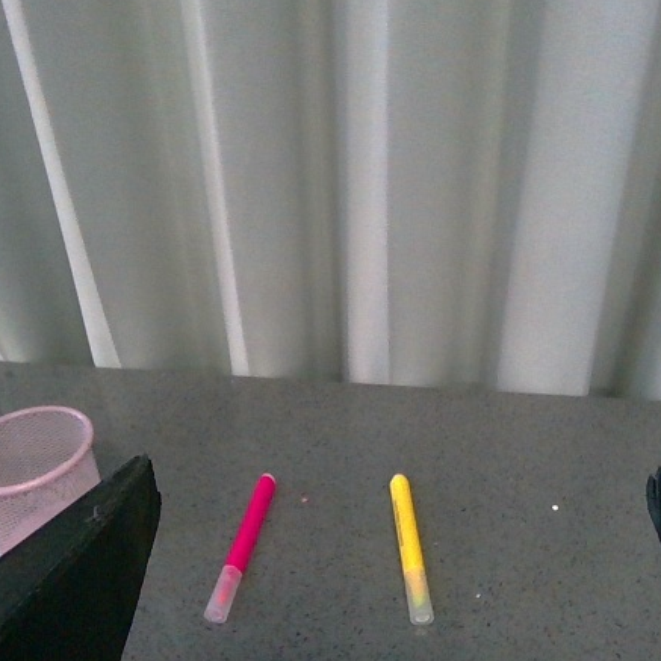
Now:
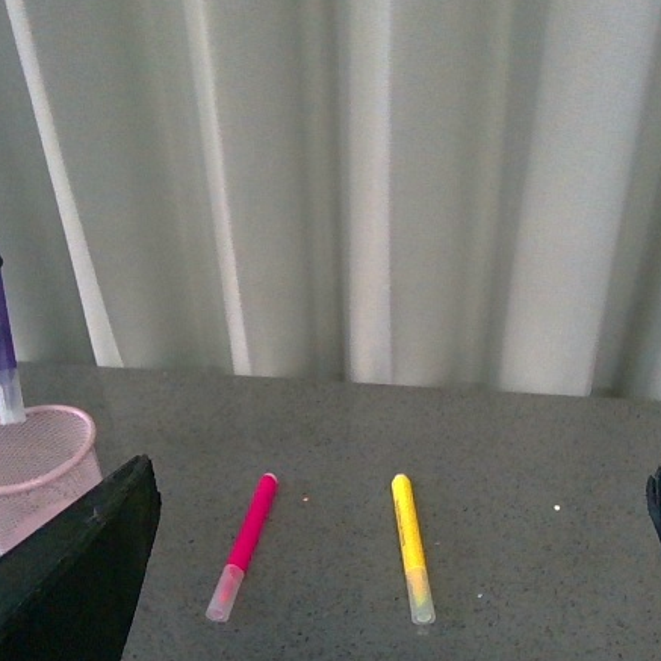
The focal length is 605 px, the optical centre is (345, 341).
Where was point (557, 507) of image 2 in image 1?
[555, 507]
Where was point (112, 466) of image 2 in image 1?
[111, 467]
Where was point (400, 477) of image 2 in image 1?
[398, 477]
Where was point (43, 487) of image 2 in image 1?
[40, 488]
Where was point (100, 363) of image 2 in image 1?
[98, 364]
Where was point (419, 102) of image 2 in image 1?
[416, 102]
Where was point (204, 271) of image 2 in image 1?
[202, 272]
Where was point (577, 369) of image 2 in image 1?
[574, 369]
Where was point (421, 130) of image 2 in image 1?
[418, 131]
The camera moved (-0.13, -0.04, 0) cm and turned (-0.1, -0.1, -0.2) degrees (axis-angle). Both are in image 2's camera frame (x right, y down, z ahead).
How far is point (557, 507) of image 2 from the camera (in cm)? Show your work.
In image 1: (555, 507)
Lens distortion: small
Without the rotation = (555, 507) rotated by (0.1, 0.1, 0.2) degrees = (556, 507)
Parallax in x = 556 − 557 = -1 px, too small to triangulate
Depth ≈ 48.7 cm
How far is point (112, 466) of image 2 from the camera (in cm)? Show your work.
In image 1: (111, 467)
Lens distortion: small
Without the rotation = (111, 467) rotated by (0.1, 0.1, 0.2) degrees = (112, 465)
Parallax in y = 465 − 466 = -1 px, too small to triangulate
Depth ≈ 54.5 cm
